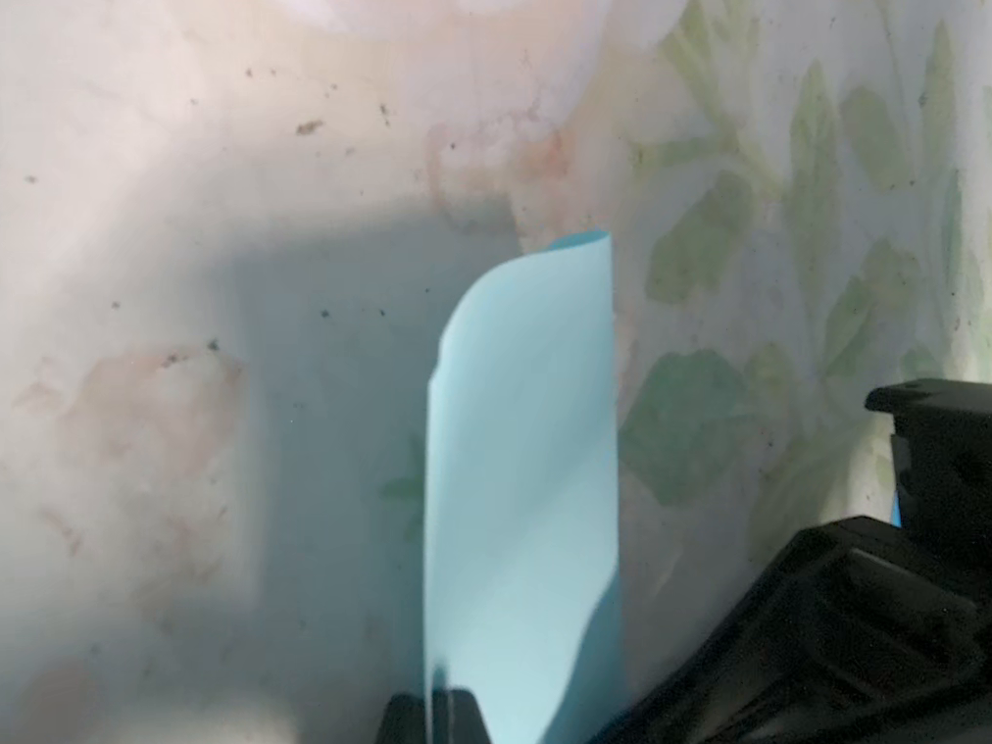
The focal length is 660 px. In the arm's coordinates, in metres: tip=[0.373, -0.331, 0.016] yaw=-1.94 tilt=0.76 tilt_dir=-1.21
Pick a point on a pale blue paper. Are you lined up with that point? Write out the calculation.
Pale blue paper: at (522, 639)
Spot straight below the gripper: (427, 696)
Error right in the image: about 0.021 m
Error up in the image: about 0.002 m
Image right, in the arm's axes = (cos(yaw), sin(yaw)) = (cos(-1.94), sin(-1.94)) = (-0.361, -0.933)
Image up, in the arm's axes = (-sin(yaw), cos(yaw)) = (0.933, -0.361)
Move = error right * image right + error up * image up = 0.021 * (-0.361, -0.933) + 0.002 * (0.933, -0.361) = (-0.006, -0.020) m
New position = tip + move = (0.373, -0.331) + (-0.006, -0.020) = (0.367, -0.351) m
Distance to move = sqrt((-0.006)^2 + (-0.020)^2) = 0.021 m
Lined up (within 0.02 m)? 0.021 >= 0.02, so no
